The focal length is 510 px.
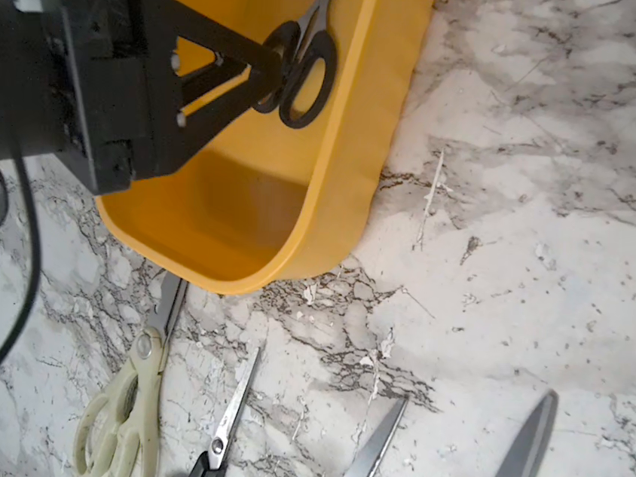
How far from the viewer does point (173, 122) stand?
7.71 inches

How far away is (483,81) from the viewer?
0.237m

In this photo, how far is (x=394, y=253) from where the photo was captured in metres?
0.254

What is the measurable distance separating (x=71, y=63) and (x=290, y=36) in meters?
0.138

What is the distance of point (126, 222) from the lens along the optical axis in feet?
0.901

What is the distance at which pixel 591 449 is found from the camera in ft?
0.628

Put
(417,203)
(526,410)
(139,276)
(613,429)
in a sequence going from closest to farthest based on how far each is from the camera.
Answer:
(613,429) < (526,410) < (417,203) < (139,276)

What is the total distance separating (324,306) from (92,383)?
8.54 inches

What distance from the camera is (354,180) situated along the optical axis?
23.3 centimetres

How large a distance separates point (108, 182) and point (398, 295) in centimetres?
13.8

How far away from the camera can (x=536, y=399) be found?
0.206 metres

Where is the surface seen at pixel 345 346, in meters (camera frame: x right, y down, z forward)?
(0.016, 0.053, 0.264)

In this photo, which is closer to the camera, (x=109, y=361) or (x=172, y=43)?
(x=172, y=43)

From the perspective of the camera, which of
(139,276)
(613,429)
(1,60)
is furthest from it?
(139,276)

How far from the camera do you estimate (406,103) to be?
0.259 m

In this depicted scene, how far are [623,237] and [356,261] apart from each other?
0.410 ft

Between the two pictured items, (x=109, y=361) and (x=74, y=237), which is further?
(x=74, y=237)

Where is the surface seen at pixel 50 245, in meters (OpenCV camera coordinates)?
(-0.220, 0.007, 0.440)

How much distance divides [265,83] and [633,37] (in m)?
0.160

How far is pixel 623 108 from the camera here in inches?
7.90

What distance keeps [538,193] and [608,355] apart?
0.227 ft

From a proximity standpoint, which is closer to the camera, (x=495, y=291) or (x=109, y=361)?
(x=495, y=291)

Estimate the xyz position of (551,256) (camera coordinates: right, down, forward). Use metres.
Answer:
(0.101, 0.007, 0.210)
